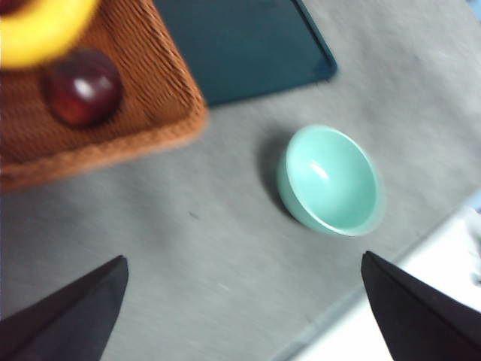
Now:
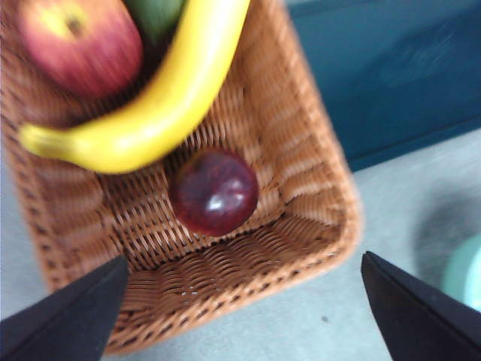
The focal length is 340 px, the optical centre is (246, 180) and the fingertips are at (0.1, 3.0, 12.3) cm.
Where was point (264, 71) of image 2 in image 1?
[123, 10]
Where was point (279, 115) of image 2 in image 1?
[138, 42]
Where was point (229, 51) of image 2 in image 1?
out of view
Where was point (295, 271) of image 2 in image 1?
[154, 135]
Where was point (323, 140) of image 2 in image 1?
[172, 51]
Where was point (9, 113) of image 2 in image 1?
out of view
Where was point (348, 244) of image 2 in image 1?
[195, 121]
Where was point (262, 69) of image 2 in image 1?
[122, 10]
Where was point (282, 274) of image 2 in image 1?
[142, 136]
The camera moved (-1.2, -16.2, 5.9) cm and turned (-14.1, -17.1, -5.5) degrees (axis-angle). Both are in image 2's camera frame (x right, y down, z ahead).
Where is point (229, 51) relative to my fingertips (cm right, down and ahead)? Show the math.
In image 1: out of view, so can't triangulate
Depth ~ 23.4 cm
Right of the camera = (x - centre x) * depth / focal length = (229 - 246) * 23.4 / 340 = -1.2 cm
Down from the camera = (y - centre y) * depth / focal length = (51 - 180) * 23.4 / 340 = -8.9 cm
Offset = (right, down, depth) - fingertips = (-1.2, -8.9, 23.4) - (0.1, 3.0, 12.3) = (-1.3, -11.9, 11.1) cm
Would closing now pinch that exact spot? no
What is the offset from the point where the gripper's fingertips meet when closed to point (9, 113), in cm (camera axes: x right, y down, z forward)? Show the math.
In image 1: out of view, so can't triangulate
Depth ~ 19.9 cm
Right of the camera = (x - centre x) * depth / focal length = (9 - 246) * 19.9 / 340 = -13.9 cm
Down from the camera = (y - centre y) * depth / focal length = (113 - 180) * 19.9 / 340 = -3.9 cm
Offset = (right, down, depth) - fingertips = (-13.9, -3.9, 19.9) - (0.1, 3.0, 12.3) = (-14.0, -6.9, 7.6) cm
Would closing now pinch that exact spot? no
